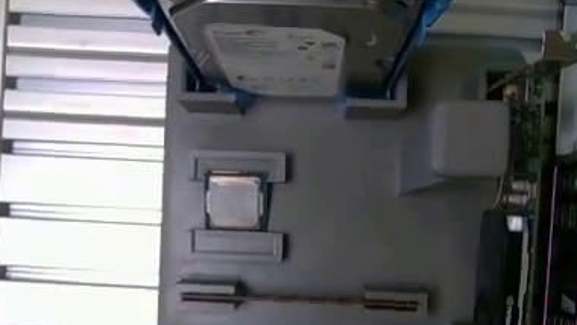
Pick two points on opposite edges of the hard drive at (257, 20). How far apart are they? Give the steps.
Physical size ≈ 11.1 cm
Endpoints: (147, 13), (425, 31)
Size in pixels = √((425 - 147)² + (31 - 13)²) = 279 px
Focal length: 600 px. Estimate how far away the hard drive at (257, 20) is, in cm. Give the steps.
Distance = focal length × physical size / size in pixels = 600 × 11.1 / 279 = 23.9 cm
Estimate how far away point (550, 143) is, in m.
0.367
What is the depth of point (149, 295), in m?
0.370
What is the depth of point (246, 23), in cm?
23.7
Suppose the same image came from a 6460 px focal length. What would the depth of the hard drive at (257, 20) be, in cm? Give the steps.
Distance = focal length × physical size / size in pixels = 6460 × 11.1 / 279 = 257.0 cm
